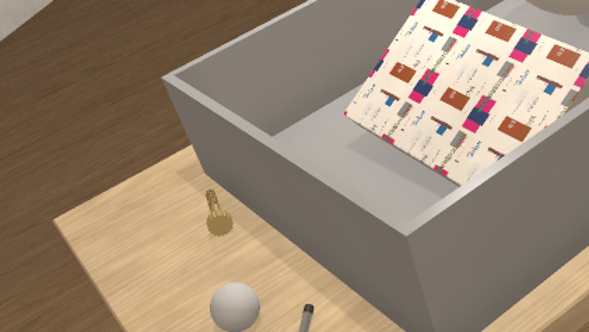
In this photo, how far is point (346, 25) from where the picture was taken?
91.7cm

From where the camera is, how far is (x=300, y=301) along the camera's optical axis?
684 mm

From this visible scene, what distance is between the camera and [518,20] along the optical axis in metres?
0.970

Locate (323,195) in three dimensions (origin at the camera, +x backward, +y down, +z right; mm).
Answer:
(-612, 22, 22)

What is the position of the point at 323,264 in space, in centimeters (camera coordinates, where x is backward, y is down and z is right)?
(-70.6, 8.4, 2.5)

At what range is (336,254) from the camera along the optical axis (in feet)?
2.171

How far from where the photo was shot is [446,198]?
21.21 inches

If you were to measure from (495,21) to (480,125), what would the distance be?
0.107 metres

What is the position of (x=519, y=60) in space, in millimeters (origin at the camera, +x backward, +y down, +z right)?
(-710, -93, 198)

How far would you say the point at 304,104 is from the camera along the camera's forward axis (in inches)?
36.38

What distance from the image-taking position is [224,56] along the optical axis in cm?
85.5

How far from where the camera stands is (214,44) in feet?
9.327

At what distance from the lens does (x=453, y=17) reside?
78.2 cm
